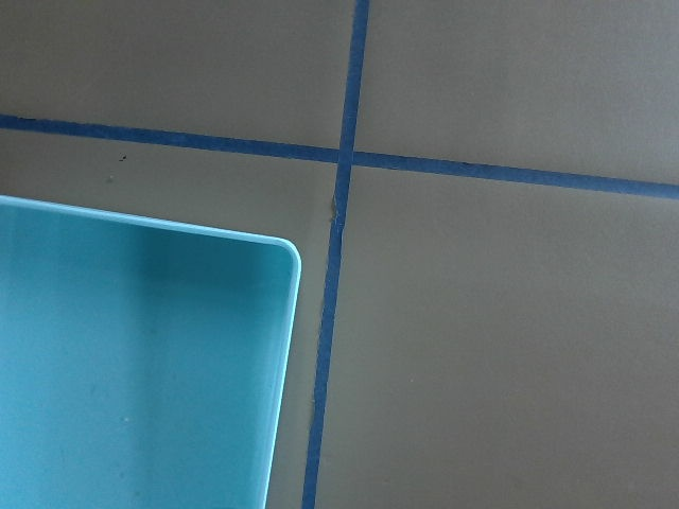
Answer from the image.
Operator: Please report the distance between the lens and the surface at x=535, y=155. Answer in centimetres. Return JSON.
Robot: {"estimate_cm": 35.9}
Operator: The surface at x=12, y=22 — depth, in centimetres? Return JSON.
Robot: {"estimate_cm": 34.9}
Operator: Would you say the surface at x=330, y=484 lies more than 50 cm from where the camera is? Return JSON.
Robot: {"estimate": false}
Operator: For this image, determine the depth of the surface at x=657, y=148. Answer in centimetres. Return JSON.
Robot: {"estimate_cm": 35.9}
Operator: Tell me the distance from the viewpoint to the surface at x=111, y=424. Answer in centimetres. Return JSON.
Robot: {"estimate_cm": 37.2}
